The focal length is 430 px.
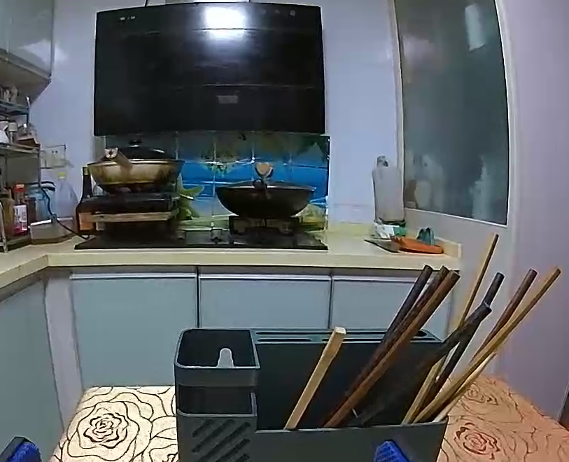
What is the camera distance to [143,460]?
38.6 cm

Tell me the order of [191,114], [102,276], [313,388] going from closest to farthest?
[313,388], [102,276], [191,114]

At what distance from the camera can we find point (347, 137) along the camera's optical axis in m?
1.719

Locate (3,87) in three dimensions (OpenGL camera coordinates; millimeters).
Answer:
(-971, 585, -1278)

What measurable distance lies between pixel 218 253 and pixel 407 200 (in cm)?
88.0

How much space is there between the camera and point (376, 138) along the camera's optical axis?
1.731 m

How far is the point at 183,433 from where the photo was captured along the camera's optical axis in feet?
0.877

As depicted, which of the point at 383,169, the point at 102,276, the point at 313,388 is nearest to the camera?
the point at 313,388

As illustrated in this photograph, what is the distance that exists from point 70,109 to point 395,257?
53.20 inches

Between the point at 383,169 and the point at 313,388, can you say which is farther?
the point at 383,169

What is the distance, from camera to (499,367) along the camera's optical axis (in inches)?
38.15

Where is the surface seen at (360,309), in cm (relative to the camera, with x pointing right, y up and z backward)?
(21.7, -21.3, -120.0)

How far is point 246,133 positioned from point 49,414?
1.232 m

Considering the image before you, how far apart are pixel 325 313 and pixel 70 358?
0.762m

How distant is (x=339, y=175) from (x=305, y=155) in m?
0.158

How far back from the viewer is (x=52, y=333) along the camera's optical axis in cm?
110.9

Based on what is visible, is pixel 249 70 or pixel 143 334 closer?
pixel 143 334

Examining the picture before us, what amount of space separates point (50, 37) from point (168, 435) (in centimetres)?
172.6

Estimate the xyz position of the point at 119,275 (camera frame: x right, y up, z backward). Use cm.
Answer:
(-44.8, -11.3, -111.4)

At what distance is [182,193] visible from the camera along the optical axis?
1.663 m

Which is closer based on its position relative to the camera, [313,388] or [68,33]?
[313,388]

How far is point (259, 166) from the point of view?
56.45 inches

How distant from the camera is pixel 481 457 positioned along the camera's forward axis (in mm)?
416
